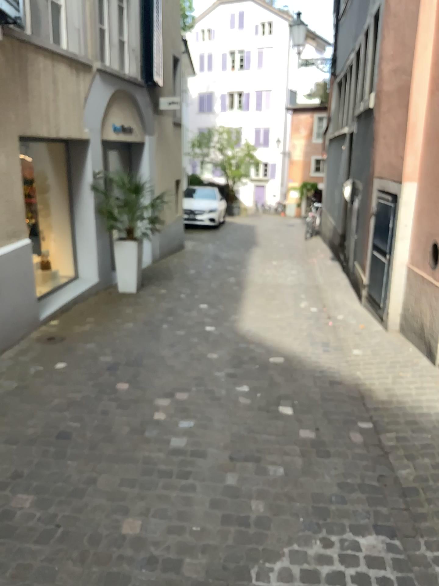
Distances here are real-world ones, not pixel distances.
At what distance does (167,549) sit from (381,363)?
2.62 meters

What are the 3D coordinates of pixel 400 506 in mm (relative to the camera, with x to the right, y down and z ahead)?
(879, 1061, 2381)

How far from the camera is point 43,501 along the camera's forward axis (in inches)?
91.0

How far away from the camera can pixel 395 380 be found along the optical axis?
3.77 metres

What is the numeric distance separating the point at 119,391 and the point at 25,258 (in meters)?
1.79

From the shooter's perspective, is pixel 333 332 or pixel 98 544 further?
pixel 333 332

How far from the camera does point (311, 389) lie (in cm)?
365

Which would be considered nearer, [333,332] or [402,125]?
[402,125]

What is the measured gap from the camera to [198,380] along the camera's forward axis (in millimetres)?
3738

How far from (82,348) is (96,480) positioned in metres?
1.96

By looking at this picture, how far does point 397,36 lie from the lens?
4.64m

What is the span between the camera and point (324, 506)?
2.37 metres

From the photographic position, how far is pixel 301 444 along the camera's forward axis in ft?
9.51

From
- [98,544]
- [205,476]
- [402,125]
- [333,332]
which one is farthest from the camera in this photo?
[333,332]

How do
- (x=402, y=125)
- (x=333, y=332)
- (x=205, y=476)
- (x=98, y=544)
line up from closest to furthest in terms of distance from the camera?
(x=98, y=544), (x=205, y=476), (x=402, y=125), (x=333, y=332)

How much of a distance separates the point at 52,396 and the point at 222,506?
1.57 meters

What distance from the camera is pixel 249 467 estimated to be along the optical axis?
265 cm

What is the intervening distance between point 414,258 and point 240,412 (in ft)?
7.48

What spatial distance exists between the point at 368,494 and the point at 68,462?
156 cm

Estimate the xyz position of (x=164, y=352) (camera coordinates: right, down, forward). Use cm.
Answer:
(-47, 57, 425)

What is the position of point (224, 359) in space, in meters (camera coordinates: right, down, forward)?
(0.05, 0.62, 4.16)

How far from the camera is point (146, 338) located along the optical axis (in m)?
4.56
